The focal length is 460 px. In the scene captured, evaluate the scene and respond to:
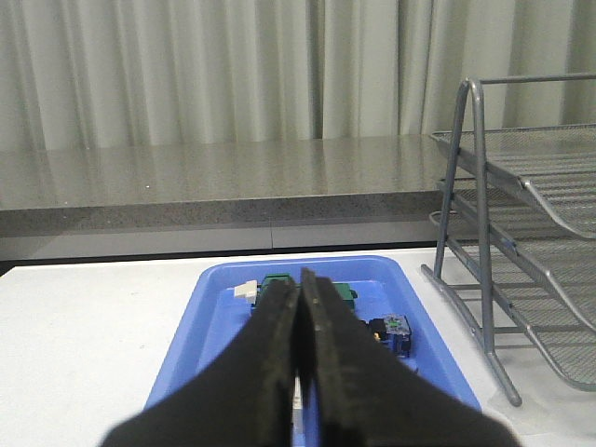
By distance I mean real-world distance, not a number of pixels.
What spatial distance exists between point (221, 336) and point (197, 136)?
2.746 ft

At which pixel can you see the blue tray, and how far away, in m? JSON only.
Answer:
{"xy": [200, 345], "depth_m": 0.489}

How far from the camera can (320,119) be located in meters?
1.262

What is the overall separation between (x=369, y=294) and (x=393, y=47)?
812mm

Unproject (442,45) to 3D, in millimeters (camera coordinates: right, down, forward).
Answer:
(371, -406, 1183)

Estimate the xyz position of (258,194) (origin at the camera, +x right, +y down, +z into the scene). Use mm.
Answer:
(-65, -14, 737)

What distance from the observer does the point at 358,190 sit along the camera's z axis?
729 millimetres

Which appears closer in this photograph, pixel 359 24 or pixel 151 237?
pixel 151 237

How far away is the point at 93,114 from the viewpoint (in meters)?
1.221

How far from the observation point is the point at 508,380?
0.408 m

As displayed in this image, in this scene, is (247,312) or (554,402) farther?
(247,312)

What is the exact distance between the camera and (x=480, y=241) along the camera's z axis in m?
0.436

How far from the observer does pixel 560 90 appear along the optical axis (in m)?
1.223

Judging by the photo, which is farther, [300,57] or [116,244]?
[300,57]

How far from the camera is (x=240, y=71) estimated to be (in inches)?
47.61

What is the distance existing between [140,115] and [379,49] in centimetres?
66.4

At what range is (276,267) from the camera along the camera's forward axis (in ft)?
2.050

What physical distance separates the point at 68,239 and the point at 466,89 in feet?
2.039
